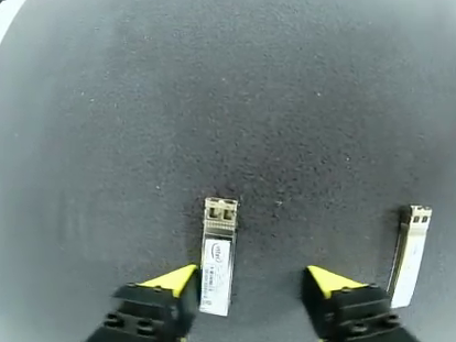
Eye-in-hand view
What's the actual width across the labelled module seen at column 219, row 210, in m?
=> Around 0.014 m.
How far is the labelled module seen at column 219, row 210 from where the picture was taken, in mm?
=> Around 95 mm.
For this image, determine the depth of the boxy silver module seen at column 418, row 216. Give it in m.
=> Around 0.092 m.
